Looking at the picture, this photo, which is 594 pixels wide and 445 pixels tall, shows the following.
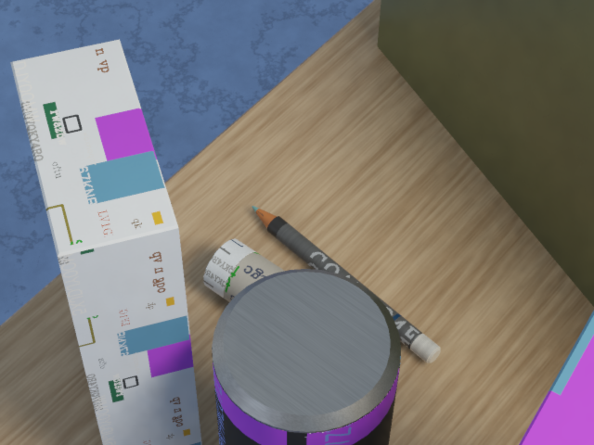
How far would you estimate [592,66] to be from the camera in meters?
0.53

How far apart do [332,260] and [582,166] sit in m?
0.12

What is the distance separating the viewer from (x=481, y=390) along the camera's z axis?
1.898 feet

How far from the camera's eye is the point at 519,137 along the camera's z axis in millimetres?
604

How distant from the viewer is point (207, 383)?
579mm

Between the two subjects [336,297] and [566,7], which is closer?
[336,297]

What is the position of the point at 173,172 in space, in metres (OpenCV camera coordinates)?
(-0.142, -0.057, 1.497)

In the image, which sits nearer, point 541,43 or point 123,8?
point 541,43

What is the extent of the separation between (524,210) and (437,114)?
76mm

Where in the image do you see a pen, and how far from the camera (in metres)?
[328,263], 0.607 metres

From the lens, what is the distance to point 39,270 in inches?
55.71

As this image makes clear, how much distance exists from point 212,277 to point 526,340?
0.15 metres

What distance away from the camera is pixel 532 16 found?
551mm

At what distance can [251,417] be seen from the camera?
439 mm

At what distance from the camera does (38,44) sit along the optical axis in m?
1.61

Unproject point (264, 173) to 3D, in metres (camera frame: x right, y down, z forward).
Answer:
(-0.016, -0.024, 0.650)

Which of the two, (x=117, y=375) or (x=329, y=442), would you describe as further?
(x=117, y=375)

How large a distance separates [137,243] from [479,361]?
0.23 meters
